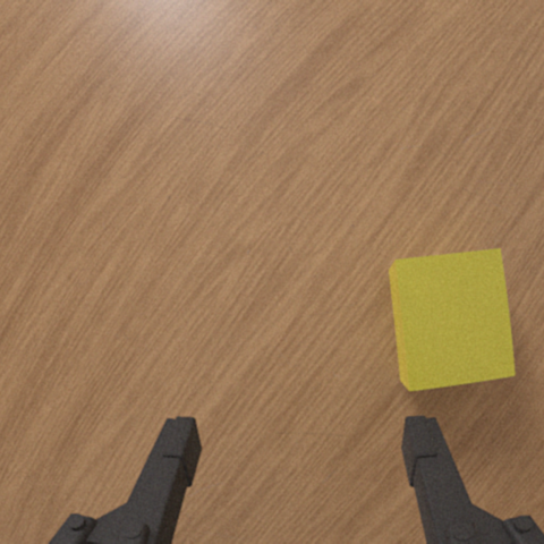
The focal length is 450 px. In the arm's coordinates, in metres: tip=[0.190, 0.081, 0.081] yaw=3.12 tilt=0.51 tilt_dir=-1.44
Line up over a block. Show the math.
Block: at (451, 319)
Going straight down, the gripper lands at: (319, 397)
Error right in the image: about 0.054 m
Error up in the image: about 0.035 m
Image right, in the arm's axes = (cos(yaw), sin(yaw)) = (cos(3.12), sin(3.12)) = (-1.000, 0.022)
Image up, in the arm's axes = (-sin(yaw), cos(yaw)) = (-0.022, -1.000)
Move = error right * image right + error up * image up = 0.054 * (-1.000, 0.022) + 0.035 * (-0.022, -1.000) = (-0.055, -0.034) m
Target = tip + move = (0.190, 0.081) + (-0.055, -0.034) = (0.135, 0.047) m
Length of the move = sqrt((-0.055)^2 + (-0.034)^2) = 0.065 m
Lined up before the move (within 0.02 m)? 0.065 >= 0.02, so no
